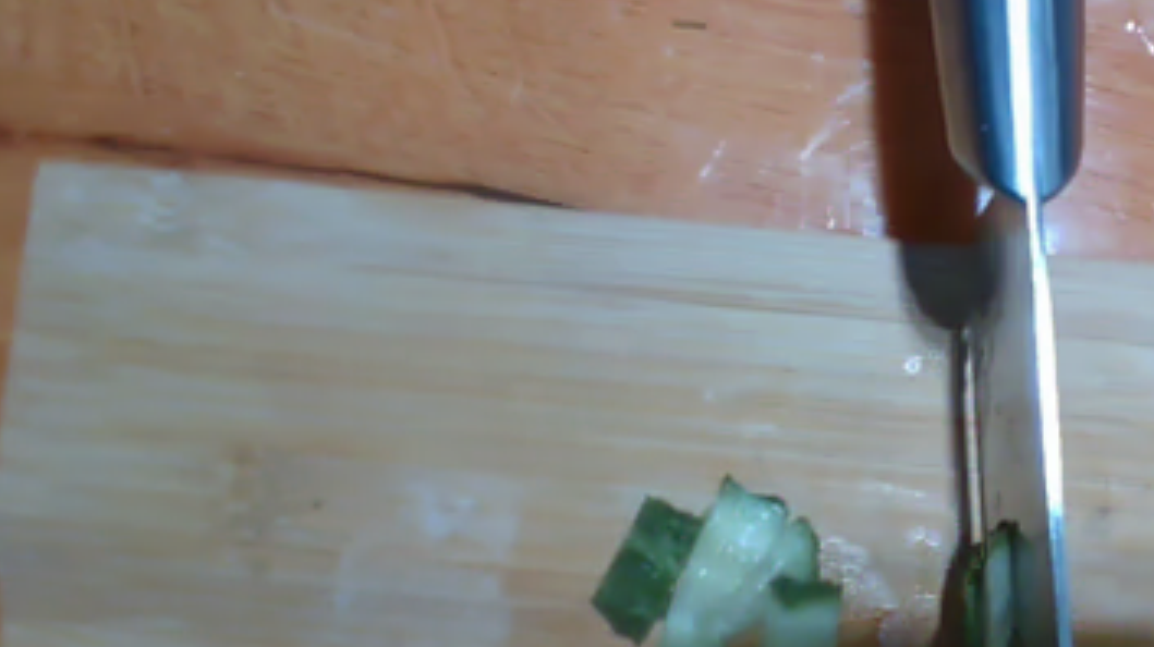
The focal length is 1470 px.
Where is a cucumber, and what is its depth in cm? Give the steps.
Location: (635, 586)
Edges: (614, 632), (680, 511)
Span in the image = √((680 − 614)² + (632 − 511)²) = 138 px
True span ≈ 2.7 cm
Distance = focal length × true span ÷ span in the image = 1470 × 2.7 ÷ 138 = 28.8 cm
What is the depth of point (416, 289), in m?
0.30
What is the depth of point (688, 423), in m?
0.29
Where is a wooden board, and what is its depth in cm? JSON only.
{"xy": [367, 390], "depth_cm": 29.9}
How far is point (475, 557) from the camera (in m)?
0.29
